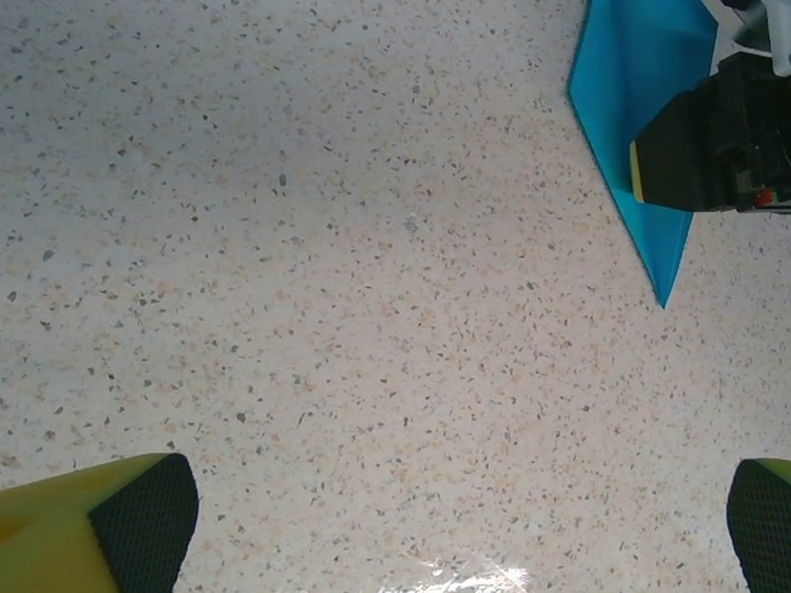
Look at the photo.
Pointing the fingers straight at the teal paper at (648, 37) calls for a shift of 11.4 cm right and 5.1 cm up.
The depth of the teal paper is 34.2 cm.
